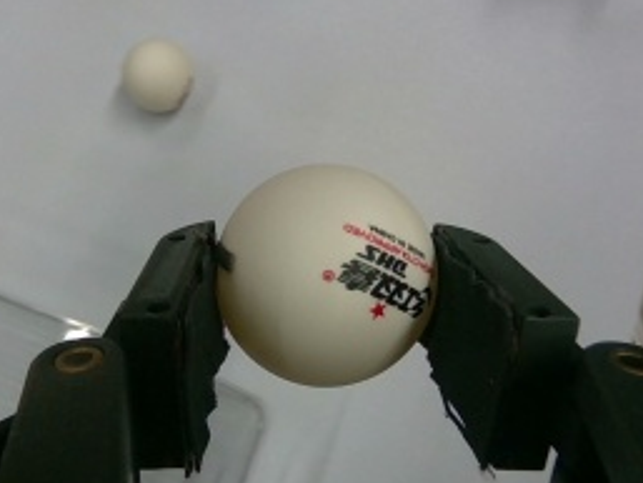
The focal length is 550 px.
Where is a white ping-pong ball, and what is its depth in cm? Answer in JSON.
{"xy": [326, 281], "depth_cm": 8.4}
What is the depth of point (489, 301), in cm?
7.8
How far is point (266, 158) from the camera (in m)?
0.32
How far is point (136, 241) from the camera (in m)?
0.31
